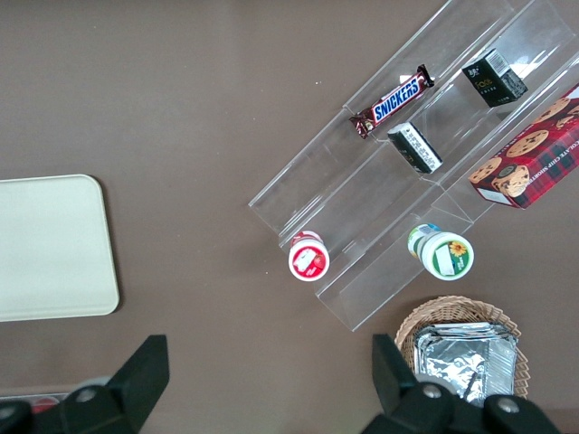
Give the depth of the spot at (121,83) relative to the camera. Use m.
0.599

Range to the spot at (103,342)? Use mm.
674

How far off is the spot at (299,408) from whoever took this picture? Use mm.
679

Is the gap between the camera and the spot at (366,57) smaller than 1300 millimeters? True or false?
True

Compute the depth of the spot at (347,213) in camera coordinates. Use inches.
24.5

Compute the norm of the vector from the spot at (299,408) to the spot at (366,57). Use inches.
25.1

